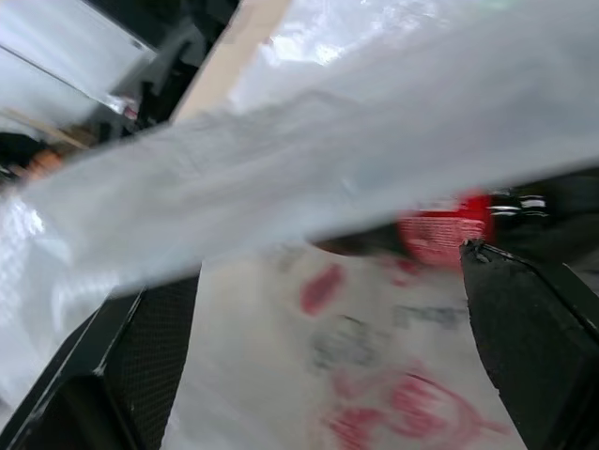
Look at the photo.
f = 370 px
Please tell me the depth of the surface at x=569, y=315 as seen from the camera. [cm] Tell me briefly.
6.2 cm.

Taking 4 cm as the threshold, is the surface at x=509, y=371 beyond it from the camera? True or false?
True

Need the farther of the red-labelled bottle located at x=468, y=230 and the surface at x=335, y=426 from the camera. Tell me briefly.
The surface at x=335, y=426, by depth.

which one closer to camera, the surface at x=399, y=395 or the surface at x=363, y=293? Tell me briefly.
The surface at x=399, y=395, I think.

depth from camera for the surface at x=99, y=322
[cm] Tell me briefly.
About 6.3 cm from the camera.

